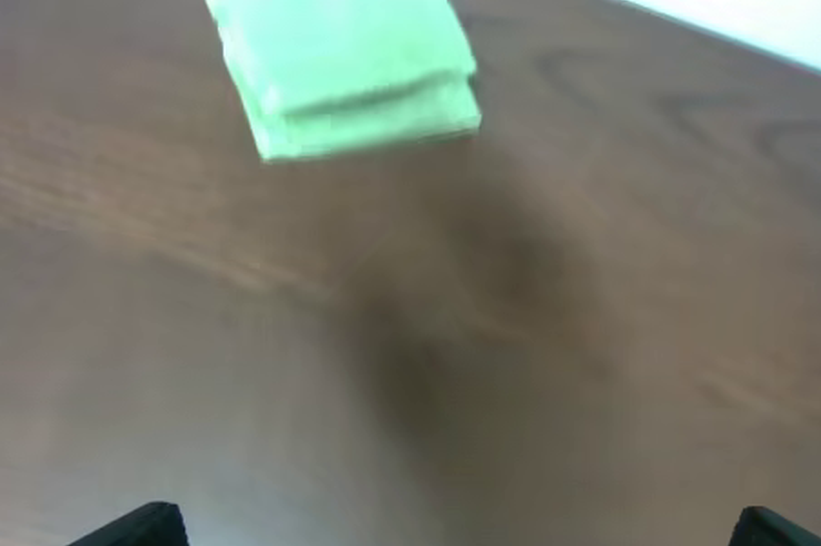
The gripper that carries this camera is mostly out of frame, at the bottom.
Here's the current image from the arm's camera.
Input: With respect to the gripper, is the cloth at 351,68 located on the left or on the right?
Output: left
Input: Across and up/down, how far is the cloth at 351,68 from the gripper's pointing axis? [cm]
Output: left 6.5 and up 5.5
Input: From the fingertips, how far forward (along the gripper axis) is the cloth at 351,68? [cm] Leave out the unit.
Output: 34.7
